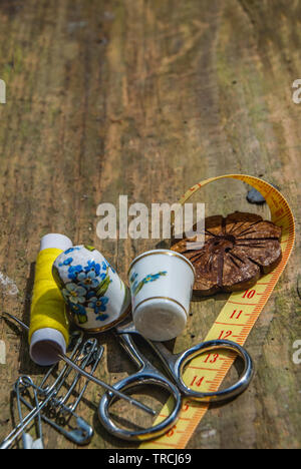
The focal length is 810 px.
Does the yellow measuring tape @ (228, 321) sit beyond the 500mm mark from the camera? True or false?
False
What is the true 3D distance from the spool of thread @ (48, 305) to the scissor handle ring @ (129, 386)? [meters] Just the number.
0.04
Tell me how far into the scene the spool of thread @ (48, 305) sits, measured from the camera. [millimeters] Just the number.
289
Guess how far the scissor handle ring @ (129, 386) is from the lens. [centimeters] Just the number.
27
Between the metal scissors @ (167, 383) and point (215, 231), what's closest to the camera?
metal scissors @ (167, 383)
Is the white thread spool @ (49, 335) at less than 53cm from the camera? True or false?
True
